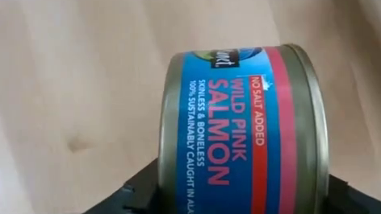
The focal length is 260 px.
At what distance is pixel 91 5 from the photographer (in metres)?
0.210

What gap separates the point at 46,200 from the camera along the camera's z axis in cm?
21.8

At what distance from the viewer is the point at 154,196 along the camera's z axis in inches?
2.66

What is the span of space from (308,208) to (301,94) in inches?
1.22

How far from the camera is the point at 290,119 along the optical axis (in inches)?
2.72

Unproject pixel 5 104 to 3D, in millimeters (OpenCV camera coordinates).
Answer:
(-150, -2, 218)

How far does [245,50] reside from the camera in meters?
0.091

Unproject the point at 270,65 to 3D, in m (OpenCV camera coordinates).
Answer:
(0.025, -0.013, 0.080)

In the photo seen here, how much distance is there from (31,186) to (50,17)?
0.453 ft

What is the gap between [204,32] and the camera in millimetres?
204

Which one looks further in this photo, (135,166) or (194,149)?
(135,166)

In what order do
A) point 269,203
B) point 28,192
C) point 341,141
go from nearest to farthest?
point 269,203, point 341,141, point 28,192

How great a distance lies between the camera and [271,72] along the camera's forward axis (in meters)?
0.078

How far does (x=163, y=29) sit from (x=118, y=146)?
99 millimetres

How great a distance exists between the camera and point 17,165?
0.718 feet

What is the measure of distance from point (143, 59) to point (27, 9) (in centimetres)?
10.1

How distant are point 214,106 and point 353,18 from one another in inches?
7.12

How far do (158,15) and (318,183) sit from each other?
0.177 meters

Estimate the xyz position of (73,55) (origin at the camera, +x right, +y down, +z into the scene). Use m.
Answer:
(-0.092, -0.040, 0.212)

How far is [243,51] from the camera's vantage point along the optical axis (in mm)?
89

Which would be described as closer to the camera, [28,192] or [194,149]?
[194,149]

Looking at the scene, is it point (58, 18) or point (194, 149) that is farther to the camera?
point (58, 18)

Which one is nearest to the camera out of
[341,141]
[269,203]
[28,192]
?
[269,203]
